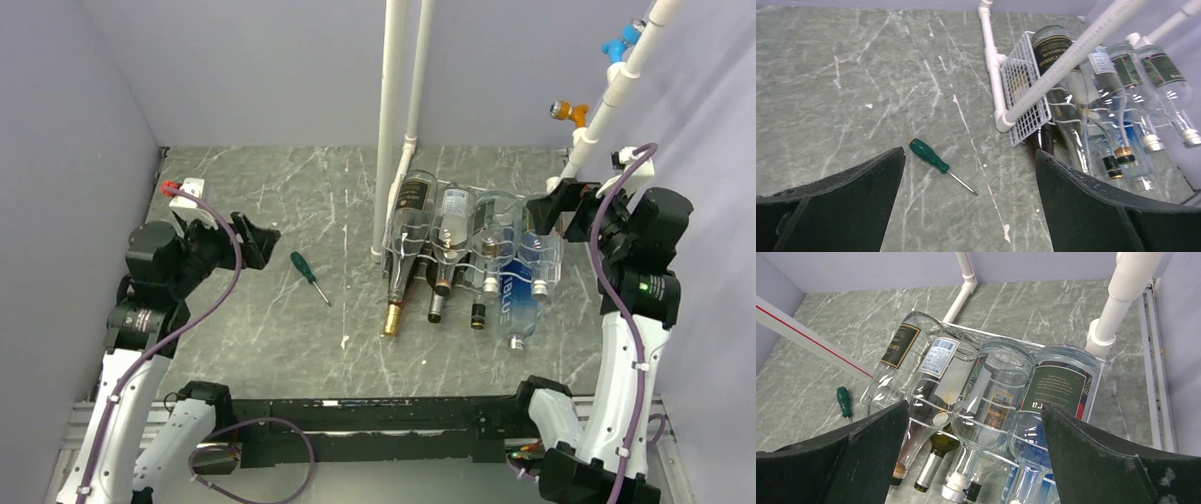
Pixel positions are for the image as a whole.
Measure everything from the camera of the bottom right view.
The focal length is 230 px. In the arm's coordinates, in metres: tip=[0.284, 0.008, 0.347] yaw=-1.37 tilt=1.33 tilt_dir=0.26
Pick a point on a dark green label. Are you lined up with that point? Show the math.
Dark green label: pixel (1055, 389)
Where the gripper would land if lowered straight down: (1009, 446)
Offset right in the picture ≈ 0.064 m
Offset up in the picture ≈ 0.060 m
Picture right, in the arm's axes = (cos(yaw), sin(yaw)) = (cos(-1.37), sin(-1.37)) = (0.199, -0.980)
Picture up, in the arm's axes = (-sin(yaw), cos(yaw)) = (0.980, 0.199)
Move = offset right × picture right + offset up × picture up = 0.064 × (0.199, -0.980) + 0.060 × (0.980, 0.199) = (0.072, -0.051) m
Target = tip + move = (0.284, 0.008) + (0.072, -0.051) = (0.356, -0.043) m
Distance to move = √(0.072² + (-0.051)²) = 0.088 m
Lined up (within 0.02 m)? 0.088 ≥ 0.02, so no
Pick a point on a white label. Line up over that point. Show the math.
White label: pixel (941, 354)
Where the gripper would land if lowered straight down: (1009, 446)
Offset right in the picture ≈ -0.099 m
Offset up in the picture ≈ 0.142 m
Picture right, in the arm's axes = (cos(yaw), sin(yaw)) = (cos(-1.37), sin(-1.37)) = (0.199, -0.980)
Picture up, in the arm's axes = (-sin(yaw), cos(yaw)) = (0.980, 0.199)
Move = offset right × picture right + offset up × picture up = -0.099 × (0.199, -0.980) + 0.142 × (0.980, 0.199) = (0.119, 0.125) m
Target = tip + move = (0.284, 0.008) + (0.119, 0.125) = (0.403, 0.133) m
Distance to move = √(0.119² + 0.125²) = 0.173 m
Lined up to begin with (within 0.02 m)? 0.173 ≥ 0.02, so no
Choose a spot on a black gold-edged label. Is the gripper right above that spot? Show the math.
Black gold-edged label: pixel (896, 345)
Where the gripper would land if lowered straight down: (1009, 446)
Offset right in the picture ≈ -0.183 m
Offset up in the picture ≈ 0.172 m
Picture right, in the arm's axes = (cos(yaw), sin(yaw)) = (cos(-1.37), sin(-1.37)) = (0.199, -0.980)
Picture up, in the arm's axes = (-sin(yaw), cos(yaw)) = (0.980, 0.199)
Move = offset right × picture right + offset up × picture up = -0.183 × (0.199, -0.980) + 0.172 × (0.980, 0.199) = (0.132, 0.214) m
Target = tip + move = (0.284, 0.008) + (0.132, 0.214) = (0.416, 0.222) m
Distance to move = √(0.132² + 0.214²) = 0.251 m
Lined up (within 0.02 m)? 0.251 ≥ 0.02, so no
